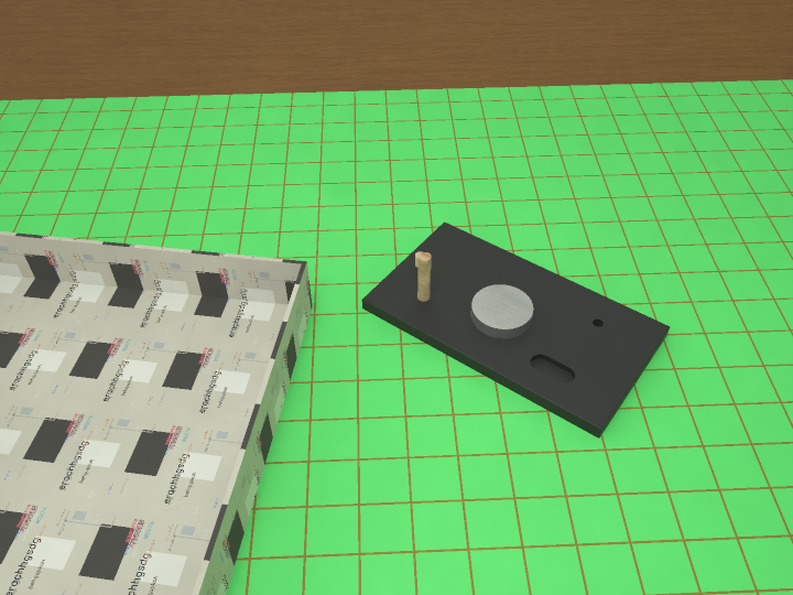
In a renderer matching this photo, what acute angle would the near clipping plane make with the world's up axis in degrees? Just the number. 46
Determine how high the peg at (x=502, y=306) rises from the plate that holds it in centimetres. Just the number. 0.8
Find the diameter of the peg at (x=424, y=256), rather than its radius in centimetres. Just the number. 0.7
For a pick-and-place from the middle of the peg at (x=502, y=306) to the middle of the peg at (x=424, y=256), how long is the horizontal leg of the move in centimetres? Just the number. 4.8
